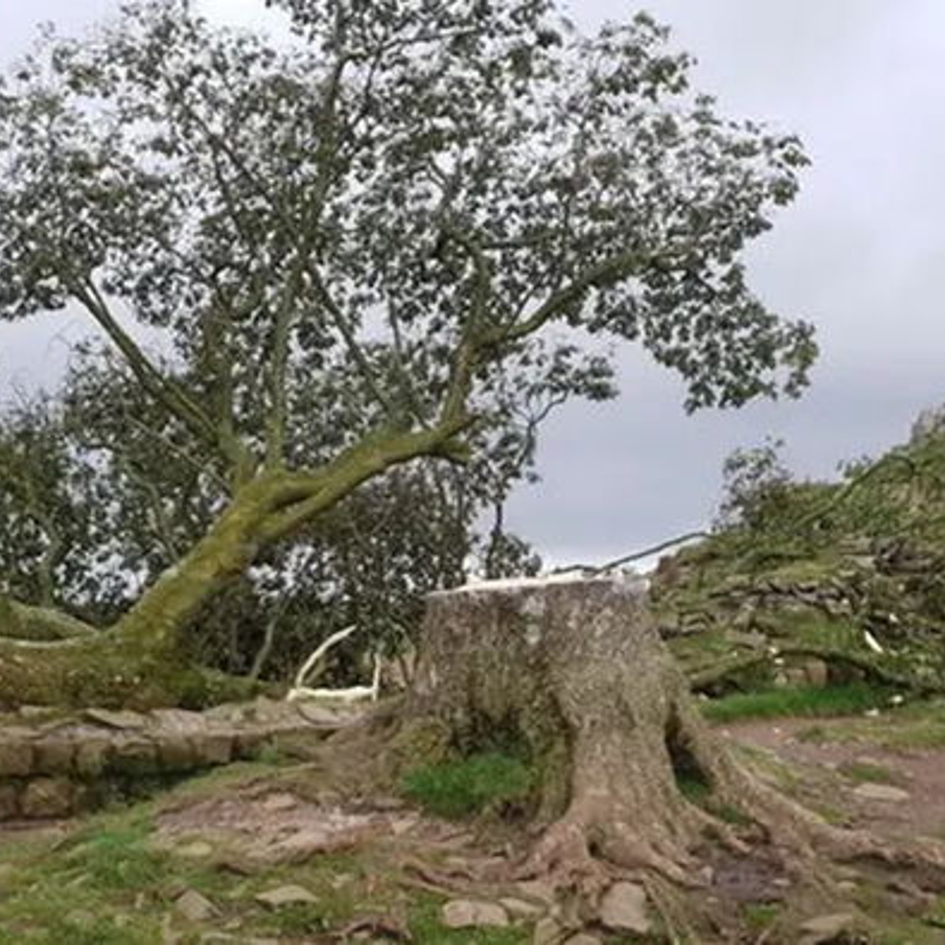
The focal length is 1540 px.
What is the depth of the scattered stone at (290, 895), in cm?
532.0
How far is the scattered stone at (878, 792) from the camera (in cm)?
773.0
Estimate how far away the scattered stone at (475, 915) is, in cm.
522.9
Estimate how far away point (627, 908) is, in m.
5.277
